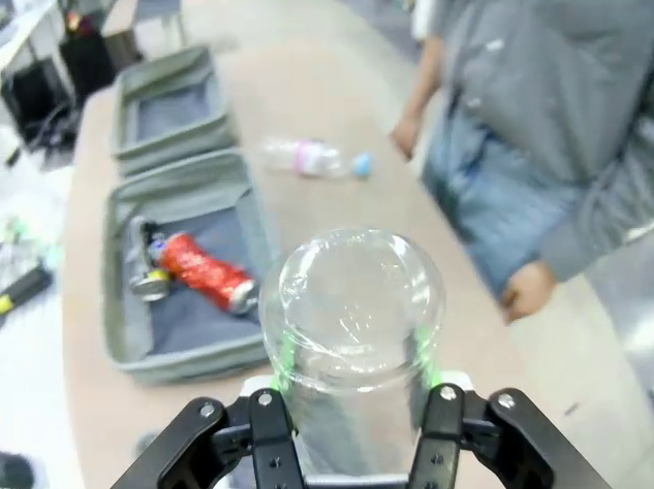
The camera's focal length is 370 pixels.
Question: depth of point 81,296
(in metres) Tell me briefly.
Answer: The depth is 0.47 meters.

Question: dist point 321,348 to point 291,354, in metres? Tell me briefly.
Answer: Estimated: 0.01 meters.

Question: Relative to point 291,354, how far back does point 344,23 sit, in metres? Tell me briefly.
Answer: Roughly 2.71 meters.

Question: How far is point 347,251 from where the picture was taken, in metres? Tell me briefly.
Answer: That's 0.12 meters.

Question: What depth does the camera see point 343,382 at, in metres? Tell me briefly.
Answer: Maybe 0.10 meters.

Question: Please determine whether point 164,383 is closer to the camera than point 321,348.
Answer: nope

